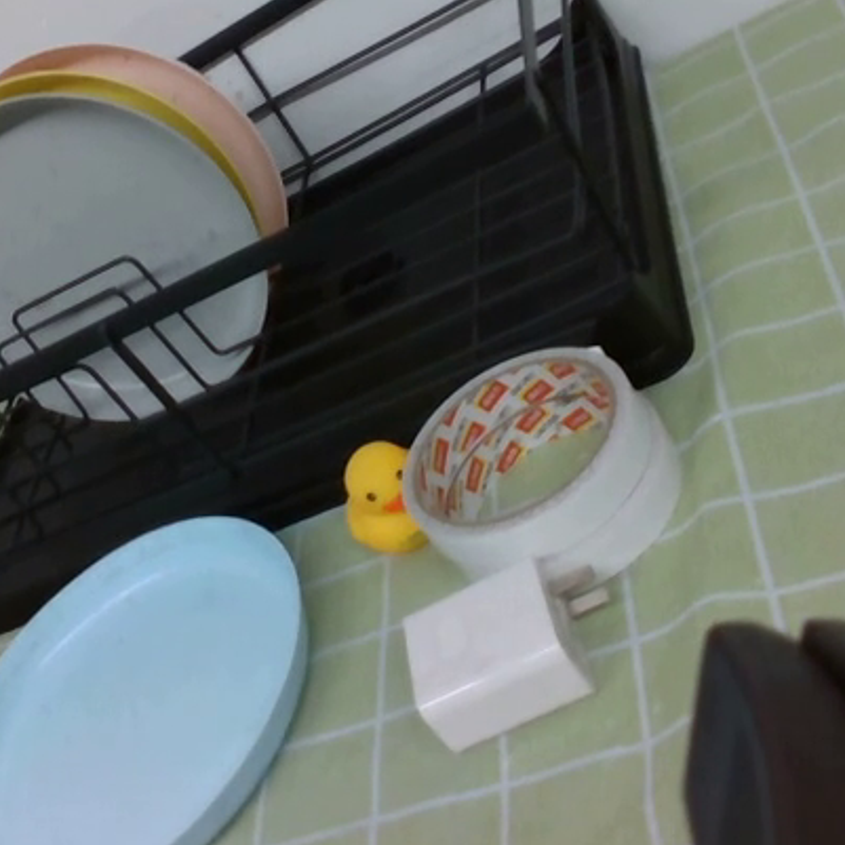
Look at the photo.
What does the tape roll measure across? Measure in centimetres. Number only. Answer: 9.0
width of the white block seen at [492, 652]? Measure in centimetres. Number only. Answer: 5.5
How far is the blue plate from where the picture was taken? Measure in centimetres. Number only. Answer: 51.8
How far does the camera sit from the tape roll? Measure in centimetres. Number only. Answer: 51.1
